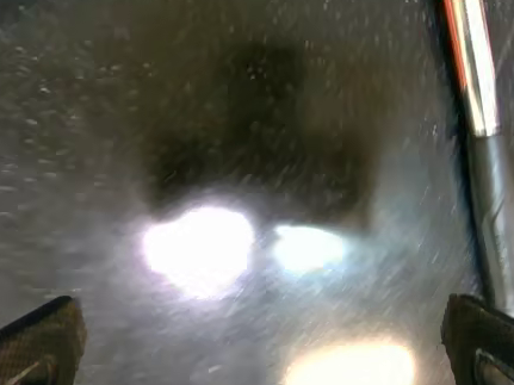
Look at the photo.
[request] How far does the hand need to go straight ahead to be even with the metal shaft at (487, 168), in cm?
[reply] Still 5.7 cm.
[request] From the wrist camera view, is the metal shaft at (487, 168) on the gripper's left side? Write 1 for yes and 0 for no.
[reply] 0
